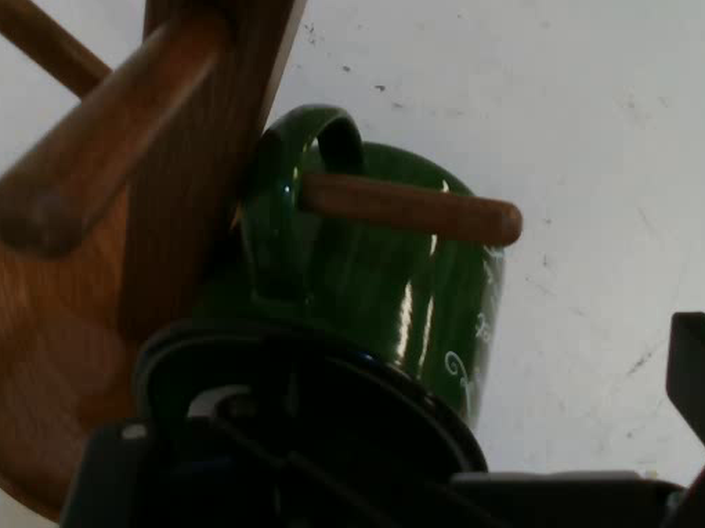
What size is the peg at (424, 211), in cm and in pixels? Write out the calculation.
Physical size: about 4.5 cm
Opposite edges: (304, 190), (521, 228)
Size in pixels = sqrt((521 - 304)^2 + (228 - 190)^2) = 220 px
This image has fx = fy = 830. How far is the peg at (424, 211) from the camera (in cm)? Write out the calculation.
Distance = focal length * physical size / size in pixels = 830 * 4.5 / 220 = 17.0 cm
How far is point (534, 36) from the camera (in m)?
0.428
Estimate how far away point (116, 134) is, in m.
0.092
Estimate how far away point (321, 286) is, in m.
0.191
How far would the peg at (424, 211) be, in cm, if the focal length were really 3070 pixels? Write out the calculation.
Distance = focal length * physical size / size in pixels = 3070 * 4.5 / 220 = 62.8 cm
